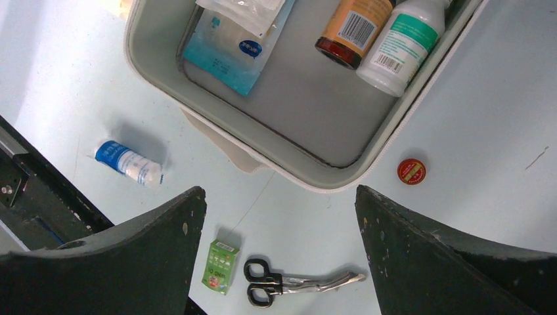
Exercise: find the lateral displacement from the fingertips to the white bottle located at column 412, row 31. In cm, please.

10.5 centimeters right

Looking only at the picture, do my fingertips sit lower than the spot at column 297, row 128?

yes

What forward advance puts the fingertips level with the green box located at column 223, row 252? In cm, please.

4.6 centimeters

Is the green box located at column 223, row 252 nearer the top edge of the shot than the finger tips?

no

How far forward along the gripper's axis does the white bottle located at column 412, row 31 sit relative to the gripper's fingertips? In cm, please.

13.7 centimeters

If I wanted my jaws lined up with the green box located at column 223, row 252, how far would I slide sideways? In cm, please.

6.8 centimeters left

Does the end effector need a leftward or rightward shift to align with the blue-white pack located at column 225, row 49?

left

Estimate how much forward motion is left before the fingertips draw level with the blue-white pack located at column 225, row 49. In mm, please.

205 millimeters

